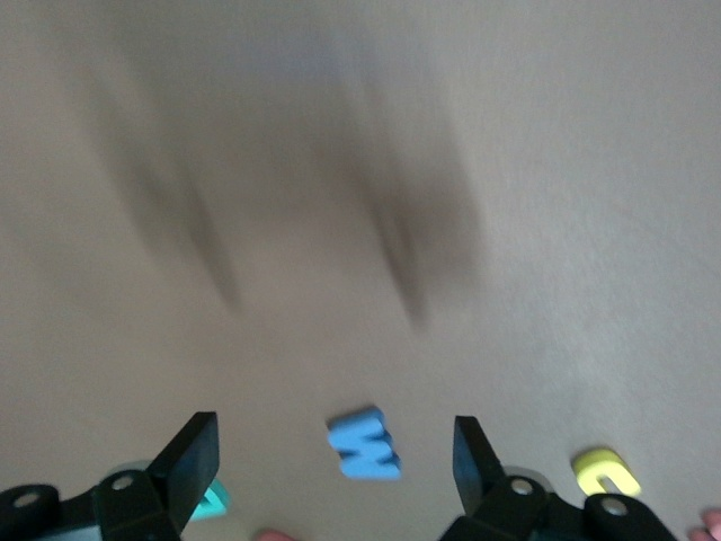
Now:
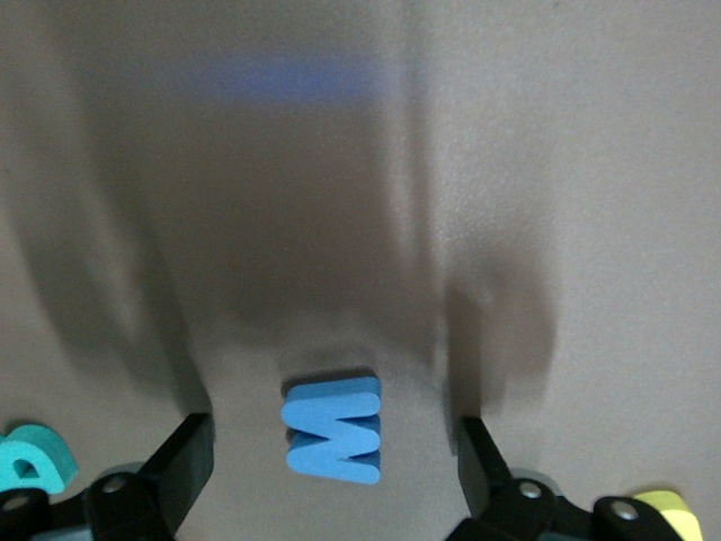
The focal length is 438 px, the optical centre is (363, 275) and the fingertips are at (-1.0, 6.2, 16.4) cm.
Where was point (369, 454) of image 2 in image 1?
[389, 460]
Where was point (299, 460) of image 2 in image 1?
[349, 470]
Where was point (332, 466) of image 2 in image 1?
[369, 471]
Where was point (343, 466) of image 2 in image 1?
[375, 470]
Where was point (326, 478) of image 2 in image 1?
[369, 480]
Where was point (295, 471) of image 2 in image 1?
[352, 479]
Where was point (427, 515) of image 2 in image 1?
[443, 497]
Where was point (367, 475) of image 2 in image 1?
[393, 473]
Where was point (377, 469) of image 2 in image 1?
[398, 469]
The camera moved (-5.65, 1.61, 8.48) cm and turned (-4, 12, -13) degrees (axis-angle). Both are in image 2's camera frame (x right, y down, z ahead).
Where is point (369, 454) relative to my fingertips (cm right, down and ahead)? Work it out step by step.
Same point in image 1: (389, 460)
Lens distortion: small
With the camera's turn undone = (389, 460) rotated by (4, -12, 13) degrees = (259, 419)
Shift in x = 259 − 369 = -110 px
Pixels from centre = 259 − 363 = -104 px
Depth = (focal length × move right − pixels from centre × move ahead) ÷ shift = (438 × (-5.65) − (-104) × 8.48) ÷ (-110) = (-2474.7 − (-881.92)) ÷ (-110) = -1592.78 ÷ (-110) = 14.5 cm
Right of the camera = (x − centre x) × depth ÷ focal length = (369 − 363) × 14.5 ÷ 438 = 0.2 cm
Down from the camera = (y − centre y) × depth ÷ focal length = (454 − 275) × 14.5 ÷ 438 = 5.9 cm
From the fingertips = (right, down, depth) − fingertips = (0.2, 5.9, 14.5) − (-1.0, 6.2, 16.4) = (1.2, -0.3, -1.9) cm
Is that point where the fingertips would close? yes
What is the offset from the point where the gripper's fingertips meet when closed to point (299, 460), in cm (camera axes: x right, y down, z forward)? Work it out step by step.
Same point in image 1: (349, 470)
Lens distortion: small
With the camera's turn undone = (349, 470) rotated by (4, -12, 13) degrees = (216, 423)
Shift in x = 216 − 299 = -83 px
Pixels from centre = 216 − 363 = -147 px
Depth = (focal length × move right − pixels from centre × move ahead) ÷ shift = (438 × (-5.65) − (-147) × 8.48) ÷ (-83) = (-2474.7 − (-1246.56)) ÷ (-83) = -1228.14 ÷ (-83) = 14.8 cm
Right of the camera = (x − centre x) × depth ÷ focal length = (299 − 363) × 14.8 ÷ 438 = -2.2 cm
Down from the camera = (y − centre y) × depth ÷ focal length = (460 − 275) × 14.8 ÷ 438 = 6.3 cm
From the fingertips = (right, down, depth) − fingertips = (-2.2, 6.3, 14.8) − (-1.0, 6.2, 16.4) = (-1.2, 0.1, -1.6) cm
Is that point where the fingertips would close? yes
